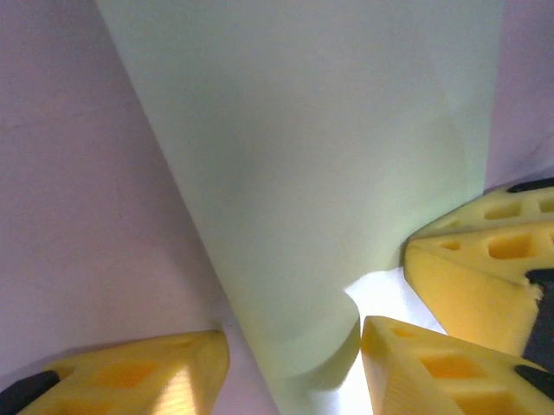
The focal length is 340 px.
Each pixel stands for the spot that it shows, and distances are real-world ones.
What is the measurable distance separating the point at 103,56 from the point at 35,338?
5.6 centimetres

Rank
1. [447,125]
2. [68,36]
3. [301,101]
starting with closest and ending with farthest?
[68,36] → [301,101] → [447,125]

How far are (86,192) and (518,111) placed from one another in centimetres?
12.0

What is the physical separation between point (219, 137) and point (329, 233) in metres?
0.040

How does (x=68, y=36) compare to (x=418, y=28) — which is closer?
(x=68, y=36)

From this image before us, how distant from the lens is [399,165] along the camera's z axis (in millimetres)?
91

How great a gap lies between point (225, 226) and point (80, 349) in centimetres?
4.1

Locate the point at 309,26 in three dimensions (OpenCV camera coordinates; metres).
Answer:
(0.006, -0.035, 0.066)

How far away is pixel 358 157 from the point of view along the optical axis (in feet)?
0.276

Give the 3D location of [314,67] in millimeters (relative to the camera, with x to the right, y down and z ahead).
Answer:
(8, -29, 69)

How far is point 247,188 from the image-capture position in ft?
0.243

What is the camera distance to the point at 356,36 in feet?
0.232

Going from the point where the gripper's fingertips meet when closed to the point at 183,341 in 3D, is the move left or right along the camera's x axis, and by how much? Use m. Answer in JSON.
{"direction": "left", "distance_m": 0.023}

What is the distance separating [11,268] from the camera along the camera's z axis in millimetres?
60

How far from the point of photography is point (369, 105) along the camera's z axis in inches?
3.11

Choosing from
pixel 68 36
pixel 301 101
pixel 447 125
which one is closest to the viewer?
pixel 68 36

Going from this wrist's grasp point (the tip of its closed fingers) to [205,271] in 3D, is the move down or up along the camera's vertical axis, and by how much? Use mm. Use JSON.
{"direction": "up", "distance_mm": 20}

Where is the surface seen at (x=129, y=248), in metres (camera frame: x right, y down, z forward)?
(-0.030, 0.008, 0.068)

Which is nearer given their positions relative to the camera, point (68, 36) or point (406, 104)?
point (68, 36)

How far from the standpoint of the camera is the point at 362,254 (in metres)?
0.100

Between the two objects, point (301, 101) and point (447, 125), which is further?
point (447, 125)

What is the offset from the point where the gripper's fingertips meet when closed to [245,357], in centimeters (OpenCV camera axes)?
(-1.1, 0.8, 0.3)

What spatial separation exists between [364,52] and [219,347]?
3.04 inches

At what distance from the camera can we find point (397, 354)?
0.226 ft

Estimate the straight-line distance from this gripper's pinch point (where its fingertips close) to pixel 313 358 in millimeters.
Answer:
25

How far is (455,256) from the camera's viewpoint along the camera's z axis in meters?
0.088
